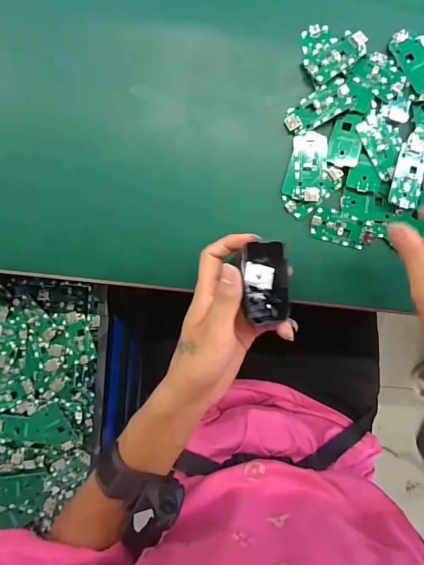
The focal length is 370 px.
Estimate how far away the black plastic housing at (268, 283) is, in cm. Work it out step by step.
Edges: (261, 241), (265, 326)
Physical size ~ 7.3 cm
Size in pixels = sqrt((265 - 261)**2 + (326 - 241)**2) = 85 px
Distance from the camera = focal length * physical size / size in pixels = 370 * 7.3 / 85 = 31.8 cm
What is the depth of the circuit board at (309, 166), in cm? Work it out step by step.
Edges: (310, 131), (307, 202)
Physical size ~ 6.8 cm
Size in pixels = sqrt((310 - 307)**2 + (202 - 131)**2) = 71 px
Distance from the camera = focal length * physical size / size in pixels = 370 * 6.8 / 71 = 35.4 cm
